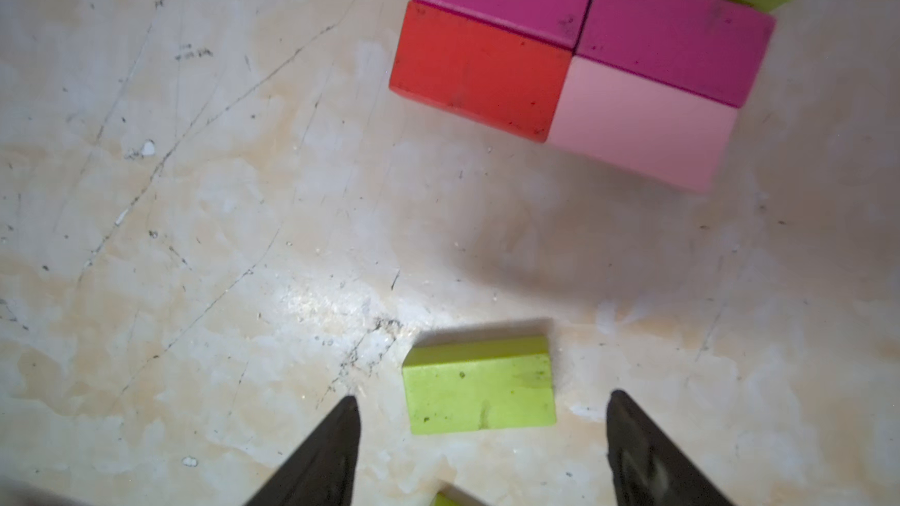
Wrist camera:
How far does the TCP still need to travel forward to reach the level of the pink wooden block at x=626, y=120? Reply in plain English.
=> Only counting the approach direction, the pink wooden block at x=626, y=120 is forward of the fingertip plane by 2.5 inches.
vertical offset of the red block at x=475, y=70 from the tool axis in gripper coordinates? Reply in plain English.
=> The up/down move of the end effector in its own frame that lines it up with the red block at x=475, y=70 is 3.1 inches up.
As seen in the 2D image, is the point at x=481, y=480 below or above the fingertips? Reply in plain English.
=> The point at x=481, y=480 appears below the fingertips in the 2D image.
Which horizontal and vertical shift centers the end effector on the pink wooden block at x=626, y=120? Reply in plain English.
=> In the plane normal to the approach direction, the tool must move to align with the pink wooden block at x=626, y=120 by 2.1 inches to the right and 2.5 inches up.
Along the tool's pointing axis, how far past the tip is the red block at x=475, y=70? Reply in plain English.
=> The forward distance from the fingertips along the gripper's pointing direction to the red block at x=475, y=70 is 2.8 inches.
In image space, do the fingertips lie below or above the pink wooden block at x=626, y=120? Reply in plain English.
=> The fingertips appear below the pink wooden block at x=626, y=120 in the image.
